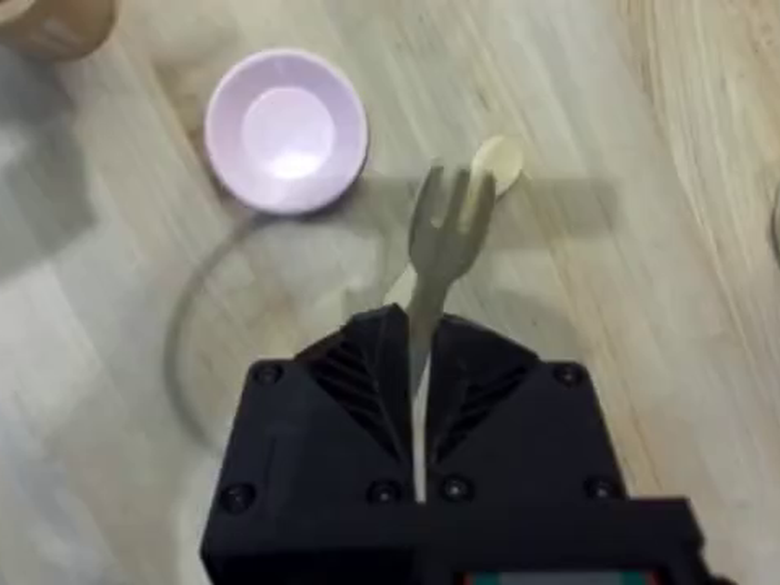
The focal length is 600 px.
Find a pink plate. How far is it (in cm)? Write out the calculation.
Pixel: (286, 127)
Edge pixels: (286, 49), (286, 213)
Span in the image = 213 - 49 = 164 px
Actual span ≈ 7.9 cm
Distance = focal length × actual span / span in the image = 600 × 7.9 / 164 = 28.9 cm
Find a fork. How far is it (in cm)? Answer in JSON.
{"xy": [446, 234], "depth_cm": 20.1}
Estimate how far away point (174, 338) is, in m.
0.313
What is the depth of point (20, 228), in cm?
30.0
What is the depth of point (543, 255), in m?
0.321
